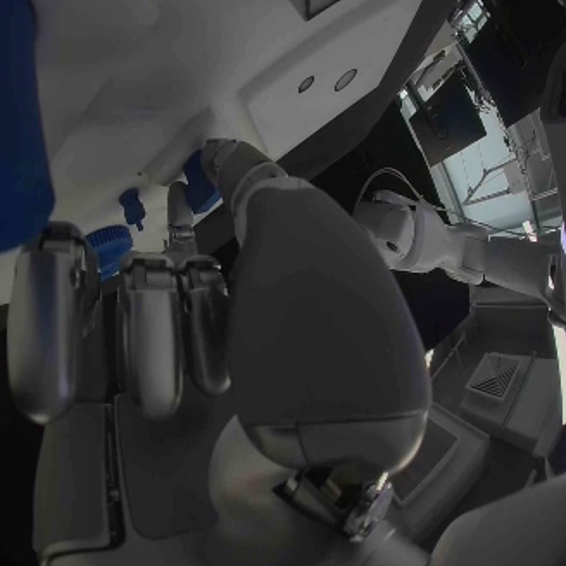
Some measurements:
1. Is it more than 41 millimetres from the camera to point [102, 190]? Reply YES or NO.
YES.
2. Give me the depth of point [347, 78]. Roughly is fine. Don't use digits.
One hundred fifty-five millimetres.
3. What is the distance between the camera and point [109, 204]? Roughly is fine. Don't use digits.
One hundred fifteen millimetres.
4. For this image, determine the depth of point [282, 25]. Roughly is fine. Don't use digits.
Seventy-nine millimetres.
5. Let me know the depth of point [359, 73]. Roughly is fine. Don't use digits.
One hundred sixty-two millimetres.
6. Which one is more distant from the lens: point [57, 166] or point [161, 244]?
Point [161, 244].
